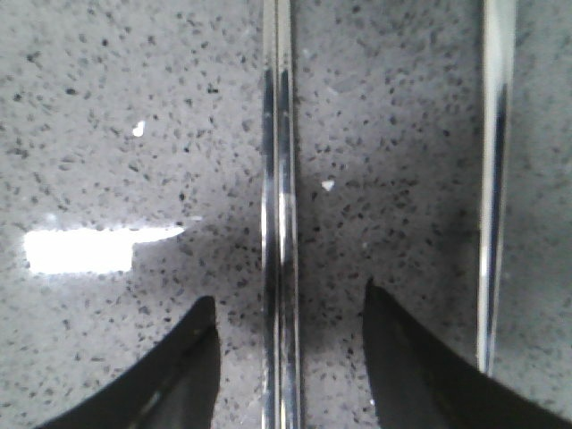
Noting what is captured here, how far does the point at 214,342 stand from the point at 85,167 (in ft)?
0.225

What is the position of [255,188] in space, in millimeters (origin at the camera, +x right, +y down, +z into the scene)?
(-8, -5, 133)

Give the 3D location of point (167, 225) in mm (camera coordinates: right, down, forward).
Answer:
(-35, 7, 134)

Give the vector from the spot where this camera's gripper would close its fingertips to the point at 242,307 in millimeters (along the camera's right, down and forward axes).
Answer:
(-16, 0, 22)

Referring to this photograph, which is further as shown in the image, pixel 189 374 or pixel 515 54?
pixel 515 54

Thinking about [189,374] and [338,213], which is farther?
[338,213]

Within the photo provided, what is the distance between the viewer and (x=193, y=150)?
0.429ft

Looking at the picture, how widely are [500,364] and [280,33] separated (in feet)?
0.404

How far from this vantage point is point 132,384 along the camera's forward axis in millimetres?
71

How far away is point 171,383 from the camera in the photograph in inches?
2.85

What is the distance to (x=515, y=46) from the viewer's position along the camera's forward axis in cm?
12.7

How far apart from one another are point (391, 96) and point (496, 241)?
0.055 meters

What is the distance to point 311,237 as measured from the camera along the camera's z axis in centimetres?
13.5

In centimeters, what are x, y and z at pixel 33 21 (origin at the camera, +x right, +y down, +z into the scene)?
(-7.0, -5.2, 12.5)

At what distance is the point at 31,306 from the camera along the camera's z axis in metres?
0.138

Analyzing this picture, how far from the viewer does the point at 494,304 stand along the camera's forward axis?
13.9 cm

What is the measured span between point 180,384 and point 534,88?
12.4 cm

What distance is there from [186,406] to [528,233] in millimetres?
115

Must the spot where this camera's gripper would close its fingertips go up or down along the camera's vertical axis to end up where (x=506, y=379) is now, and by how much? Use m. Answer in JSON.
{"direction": "down", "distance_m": 0.024}

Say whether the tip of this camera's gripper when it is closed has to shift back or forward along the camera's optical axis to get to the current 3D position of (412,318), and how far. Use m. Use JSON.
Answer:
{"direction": "back", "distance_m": 0.022}

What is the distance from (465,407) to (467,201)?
0.082 metres

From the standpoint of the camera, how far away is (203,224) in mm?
134

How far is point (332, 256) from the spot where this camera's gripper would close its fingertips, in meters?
0.028

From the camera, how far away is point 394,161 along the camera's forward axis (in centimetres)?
13.2
